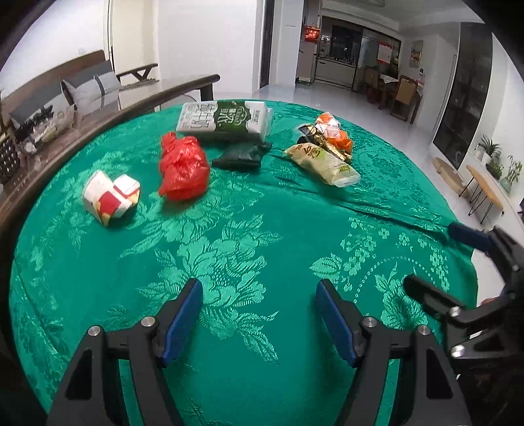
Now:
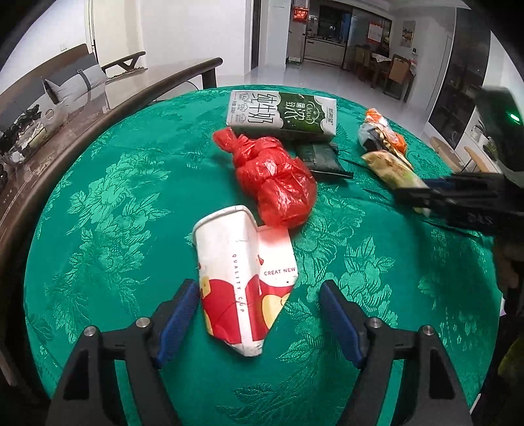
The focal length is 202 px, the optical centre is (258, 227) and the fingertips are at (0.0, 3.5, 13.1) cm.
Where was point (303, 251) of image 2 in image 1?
[187, 218]
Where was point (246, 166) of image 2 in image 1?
[164, 157]
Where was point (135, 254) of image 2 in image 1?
[90, 216]
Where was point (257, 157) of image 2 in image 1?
[173, 150]
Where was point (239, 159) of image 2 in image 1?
[164, 153]
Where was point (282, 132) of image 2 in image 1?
[215, 134]
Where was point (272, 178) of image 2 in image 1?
[174, 164]
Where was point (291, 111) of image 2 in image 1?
[223, 116]
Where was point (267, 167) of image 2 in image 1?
[174, 156]
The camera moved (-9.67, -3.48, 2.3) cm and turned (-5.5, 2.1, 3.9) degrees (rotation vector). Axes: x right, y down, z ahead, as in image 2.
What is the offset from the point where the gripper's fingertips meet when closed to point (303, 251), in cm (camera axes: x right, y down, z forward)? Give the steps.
In image 1: (187, 218)
Lens distortion: small
Corrected for the turn = (187, 218) rotated by (5.5, -2.1, -3.9) degrees = (177, 203)
Parallax in x = 177 − 303 = -126 px
Pixels from centre = 177 − 258 = -81 px
Depth = (focal length × move right − pixels from centre × move ahead) ÷ parallax = (202 × (-9.67) − (-81) × 2.3) ÷ (-126) = (-1953.34 − (-186.3)) ÷ (-126) = -1767.04 ÷ (-126) = 14.0 cm
Right of the camera = (x − centre x) × depth ÷ focal length = (303 − 258) × 14.0 ÷ 202 = 3.1 cm
Down from the camera = (y − centre y) × depth ÷ focal length = (251 − 227) × 14.0 ÷ 202 = 1.7 cm
From the fingertips = (right, down, depth) − fingertips = (3.1, 1.7, 14.0) − (0.0, 3.5, 13.1) = (3.1, -1.8, 0.9) cm
Between the fingers? maybe
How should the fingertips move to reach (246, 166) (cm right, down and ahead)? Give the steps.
In image 1: (164, 157)
Lens distortion: too large to triangulate
Depth by eye ≈ 14.6 cm
Right of the camera = (x − centre x) × depth ÷ focal length = (246 − 258) × 14.6 ÷ 202 = -0.9 cm
Down from the camera = (y − centre y) × depth ÷ focal length = (166 − 227) × 14.6 ÷ 202 = -4.4 cm
From the fingertips = (right, down, depth) − fingertips = (-0.9, -4.4, 14.6) − (0.0, 3.5, 13.1) = (-0.9, -7.9, 1.5) cm
Between the fingers? no
